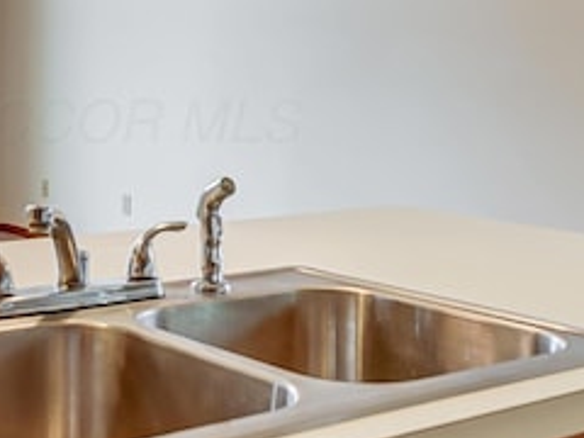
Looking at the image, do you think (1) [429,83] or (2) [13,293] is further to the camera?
(1) [429,83]

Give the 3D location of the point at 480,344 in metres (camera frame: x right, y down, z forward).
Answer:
(0.25, 0.16, 1.56)

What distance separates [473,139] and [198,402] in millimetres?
3579

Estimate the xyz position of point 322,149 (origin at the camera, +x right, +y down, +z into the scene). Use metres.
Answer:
(0.14, -0.33, 5.36)

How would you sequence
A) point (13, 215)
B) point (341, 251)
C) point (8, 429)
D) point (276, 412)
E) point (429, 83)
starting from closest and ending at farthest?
point (276, 412), point (8, 429), point (341, 251), point (429, 83), point (13, 215)

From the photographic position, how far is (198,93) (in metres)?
6.02

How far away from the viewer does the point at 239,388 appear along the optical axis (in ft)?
4.05

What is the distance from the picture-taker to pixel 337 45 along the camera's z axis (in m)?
5.22

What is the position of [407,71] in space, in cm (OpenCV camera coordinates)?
(50, -64, 494)

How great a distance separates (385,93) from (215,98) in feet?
3.94

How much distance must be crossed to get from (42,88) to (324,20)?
8.66ft

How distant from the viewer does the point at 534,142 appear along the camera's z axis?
4521 millimetres

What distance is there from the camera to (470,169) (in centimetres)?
475

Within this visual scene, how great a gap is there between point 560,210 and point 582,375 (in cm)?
329

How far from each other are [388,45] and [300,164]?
31.3 inches

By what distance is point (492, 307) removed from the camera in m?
1.59

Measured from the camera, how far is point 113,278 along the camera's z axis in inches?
66.2

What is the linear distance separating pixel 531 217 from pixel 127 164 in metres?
2.79

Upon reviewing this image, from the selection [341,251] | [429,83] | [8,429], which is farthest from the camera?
[429,83]

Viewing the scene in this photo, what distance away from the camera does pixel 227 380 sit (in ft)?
4.11

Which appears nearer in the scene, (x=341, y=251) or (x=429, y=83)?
(x=341, y=251)

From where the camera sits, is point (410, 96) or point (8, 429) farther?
point (410, 96)

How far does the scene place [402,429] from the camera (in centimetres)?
104
